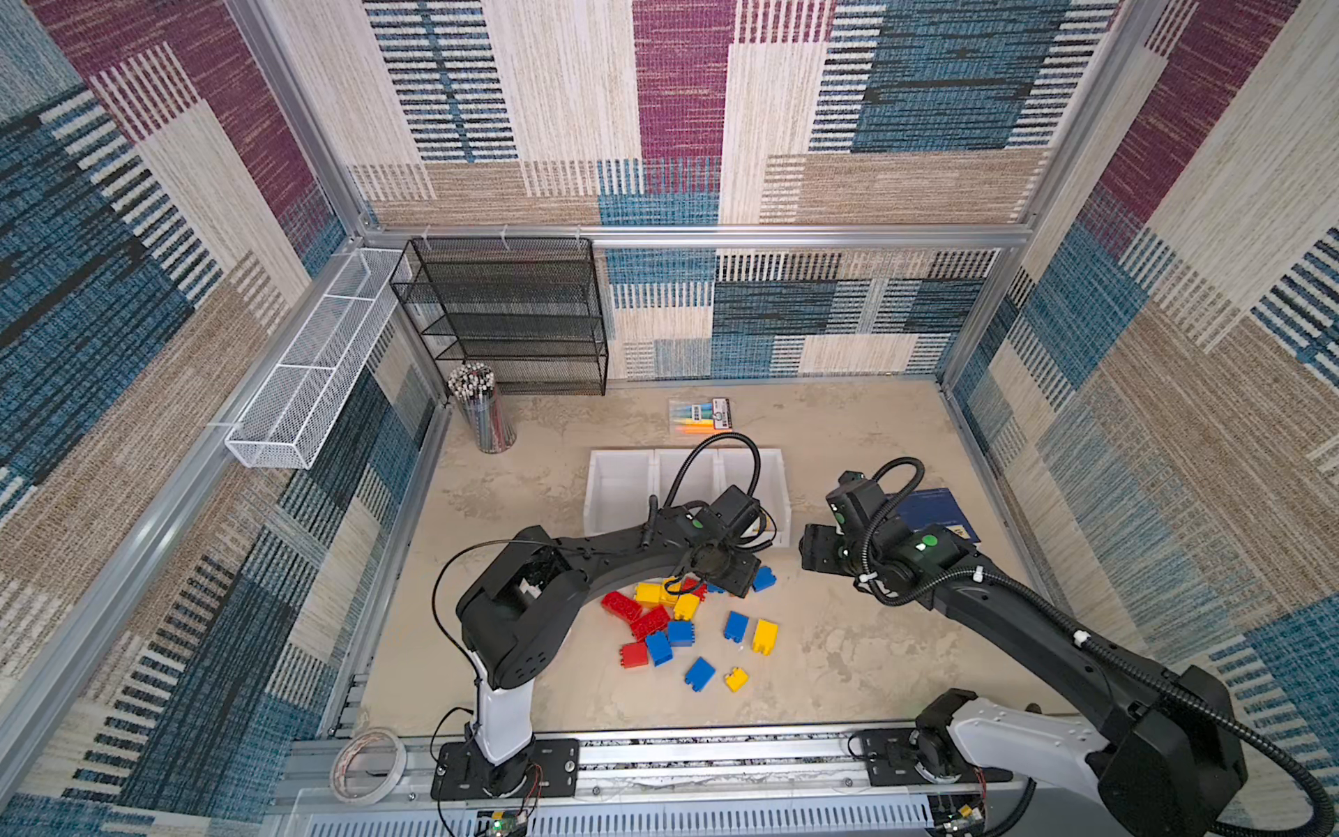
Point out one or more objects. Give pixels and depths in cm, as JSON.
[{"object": "blue lego in bin", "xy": [662, 652], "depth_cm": 83.2}, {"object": "black wire shelf rack", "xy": [526, 312], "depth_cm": 111.2}, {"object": "small yellow lego", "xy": [738, 679], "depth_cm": 81.8}, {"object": "pencil cup with pencils", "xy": [473, 382], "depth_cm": 97.6}, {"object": "blue lego", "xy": [681, 633], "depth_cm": 85.1}, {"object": "blue lego beside yellow", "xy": [736, 626], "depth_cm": 87.2}]
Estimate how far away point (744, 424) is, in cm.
114.8
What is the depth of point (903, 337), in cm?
118.3
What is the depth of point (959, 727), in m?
0.629
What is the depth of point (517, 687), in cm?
50.4
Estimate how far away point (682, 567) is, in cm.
64.5
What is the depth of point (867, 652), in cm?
85.2
